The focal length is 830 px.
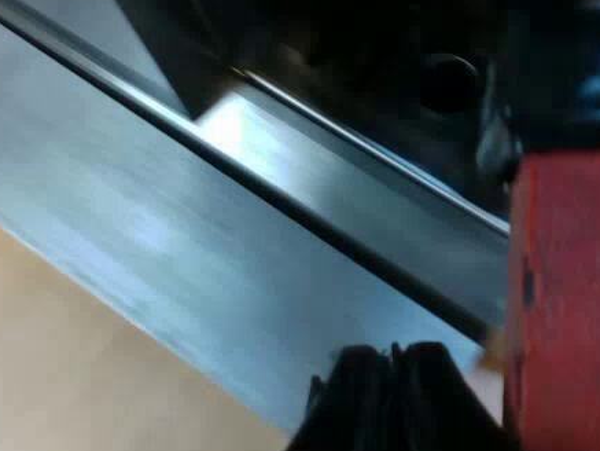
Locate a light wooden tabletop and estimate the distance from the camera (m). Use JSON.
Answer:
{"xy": [39, 373], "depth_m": 0.290}

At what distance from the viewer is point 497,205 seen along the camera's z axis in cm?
23.0

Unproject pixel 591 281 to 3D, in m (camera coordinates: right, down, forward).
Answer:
(0.031, 0.006, 0.087)

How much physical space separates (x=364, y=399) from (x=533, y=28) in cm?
4.7

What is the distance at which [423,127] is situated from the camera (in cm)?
24.0

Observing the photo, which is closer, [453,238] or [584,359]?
[584,359]

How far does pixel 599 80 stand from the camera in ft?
0.297

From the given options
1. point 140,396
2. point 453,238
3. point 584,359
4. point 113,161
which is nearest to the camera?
point 584,359

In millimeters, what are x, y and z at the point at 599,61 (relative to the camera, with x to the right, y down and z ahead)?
(33, -18, 91)

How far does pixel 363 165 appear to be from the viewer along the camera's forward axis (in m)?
0.240

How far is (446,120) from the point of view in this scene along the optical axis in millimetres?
240

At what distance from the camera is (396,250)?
0.771ft

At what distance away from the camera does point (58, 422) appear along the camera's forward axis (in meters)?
0.285

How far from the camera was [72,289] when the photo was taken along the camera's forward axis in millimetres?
298

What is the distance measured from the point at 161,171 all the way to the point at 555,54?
173 mm

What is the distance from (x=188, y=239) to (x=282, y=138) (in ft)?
0.132

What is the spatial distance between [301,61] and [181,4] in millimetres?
44

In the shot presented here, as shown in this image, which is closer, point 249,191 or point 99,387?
point 249,191
